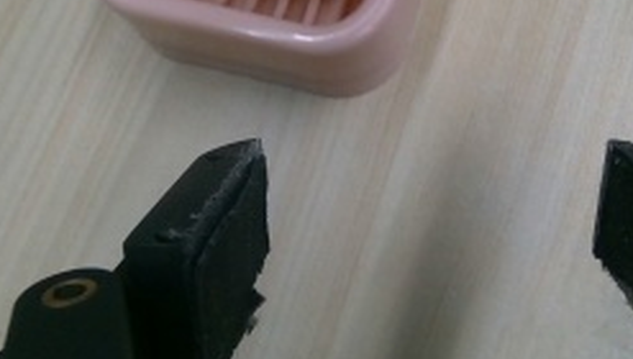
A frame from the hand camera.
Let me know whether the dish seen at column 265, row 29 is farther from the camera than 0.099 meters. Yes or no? yes
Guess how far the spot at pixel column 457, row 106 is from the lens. 0.159 meters
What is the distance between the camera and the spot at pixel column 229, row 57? 0.158 meters
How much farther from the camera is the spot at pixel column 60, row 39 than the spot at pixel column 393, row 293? 0.029 meters
